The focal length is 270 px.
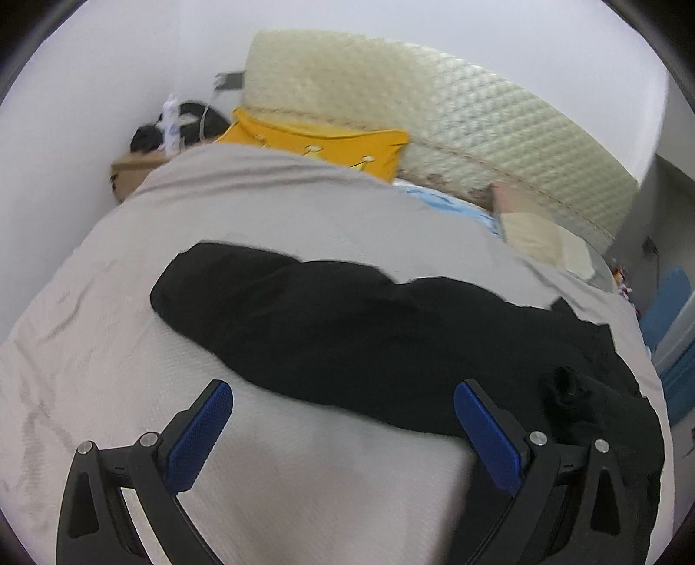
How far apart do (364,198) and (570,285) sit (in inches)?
23.72

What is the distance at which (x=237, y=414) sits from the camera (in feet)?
0.76

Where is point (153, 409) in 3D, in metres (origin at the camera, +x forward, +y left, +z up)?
(0.212, 0.199, -0.110)

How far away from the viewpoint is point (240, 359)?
10.20 inches

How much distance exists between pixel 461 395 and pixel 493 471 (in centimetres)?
4.0

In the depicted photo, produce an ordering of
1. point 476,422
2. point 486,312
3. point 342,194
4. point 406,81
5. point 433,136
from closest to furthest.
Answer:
point 476,422, point 486,312, point 342,194, point 406,81, point 433,136

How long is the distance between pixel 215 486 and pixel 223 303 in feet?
0.62

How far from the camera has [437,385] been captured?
0.785ft

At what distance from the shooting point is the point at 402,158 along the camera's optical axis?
81.2cm

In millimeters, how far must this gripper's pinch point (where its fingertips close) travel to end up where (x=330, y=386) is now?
122

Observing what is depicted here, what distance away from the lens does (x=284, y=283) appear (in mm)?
284

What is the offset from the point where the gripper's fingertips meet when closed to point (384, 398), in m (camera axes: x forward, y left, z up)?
(0.108, -0.037, -0.054)

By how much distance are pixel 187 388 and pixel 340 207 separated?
43.4 centimetres

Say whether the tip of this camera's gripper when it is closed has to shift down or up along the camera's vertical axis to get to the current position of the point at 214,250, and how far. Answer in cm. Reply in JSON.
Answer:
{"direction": "up", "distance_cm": 9.9}

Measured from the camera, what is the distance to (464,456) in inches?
9.16

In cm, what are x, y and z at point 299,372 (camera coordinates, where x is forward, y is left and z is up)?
(24.9, 4.3, -6.6)

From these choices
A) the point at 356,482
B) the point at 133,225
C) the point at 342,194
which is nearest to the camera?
the point at 356,482

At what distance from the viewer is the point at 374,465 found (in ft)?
0.72

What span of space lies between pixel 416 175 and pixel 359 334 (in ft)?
2.62

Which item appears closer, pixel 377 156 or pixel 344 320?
pixel 344 320

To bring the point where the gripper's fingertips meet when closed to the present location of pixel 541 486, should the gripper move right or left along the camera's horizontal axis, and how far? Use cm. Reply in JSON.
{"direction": "right", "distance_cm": 5.2}

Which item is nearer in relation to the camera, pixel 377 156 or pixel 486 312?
pixel 486 312

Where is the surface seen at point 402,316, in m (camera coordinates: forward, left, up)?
(0.255, -0.055, -0.013)

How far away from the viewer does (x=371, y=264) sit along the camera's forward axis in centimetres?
42.3

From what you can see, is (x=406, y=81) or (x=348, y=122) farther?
(x=348, y=122)

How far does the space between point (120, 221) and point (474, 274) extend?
2.369 feet

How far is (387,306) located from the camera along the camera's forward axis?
25.6cm
